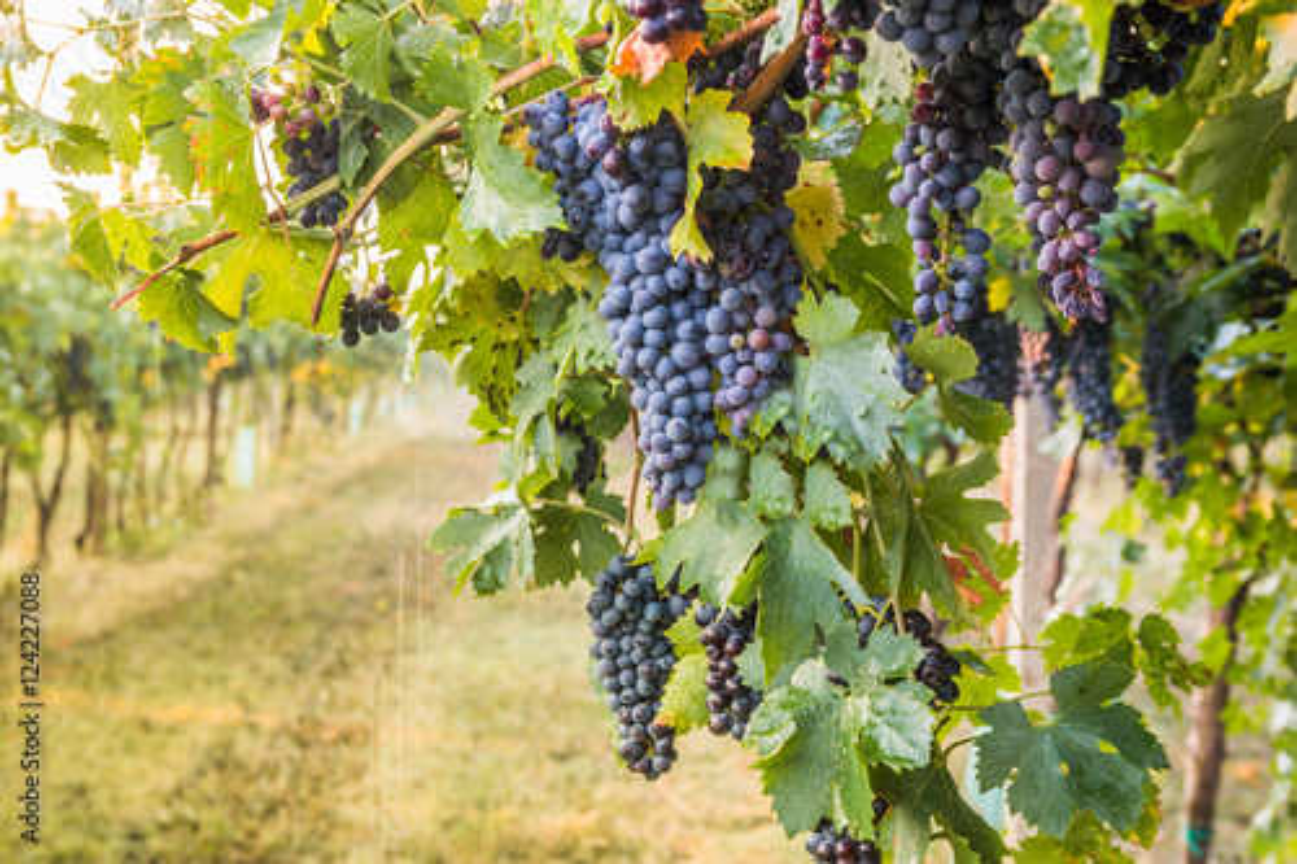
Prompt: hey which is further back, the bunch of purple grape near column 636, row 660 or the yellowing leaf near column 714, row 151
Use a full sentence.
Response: As for the bunch of purple grape near column 636, row 660 and the yellowing leaf near column 714, row 151, the farther away is the bunch of purple grape.

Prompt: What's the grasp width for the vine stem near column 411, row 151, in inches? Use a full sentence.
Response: In reality, the vine stem near column 411, row 151 is 0.4 inches wide.

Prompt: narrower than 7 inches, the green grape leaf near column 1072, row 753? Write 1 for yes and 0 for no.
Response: 1

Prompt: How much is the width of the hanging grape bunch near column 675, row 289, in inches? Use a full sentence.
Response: The true width of the hanging grape bunch near column 675, row 289 is 4.4 inches.

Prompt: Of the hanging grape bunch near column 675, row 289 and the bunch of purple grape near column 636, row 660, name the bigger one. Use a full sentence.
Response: When sizing up the hanging grape bunch near column 675, row 289 and the bunch of purple grape near column 636, row 660, the larger one is the hanging grape bunch.

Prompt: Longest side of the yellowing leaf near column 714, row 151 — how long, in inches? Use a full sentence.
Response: The length of the yellowing leaf near column 714, row 151 is about 3.6 inches.

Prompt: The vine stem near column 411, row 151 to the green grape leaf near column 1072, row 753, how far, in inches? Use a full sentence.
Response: The green grape leaf near column 1072, row 753 lies at a distance from the vine stem near column 411, row 151 of about 22.1 inches.

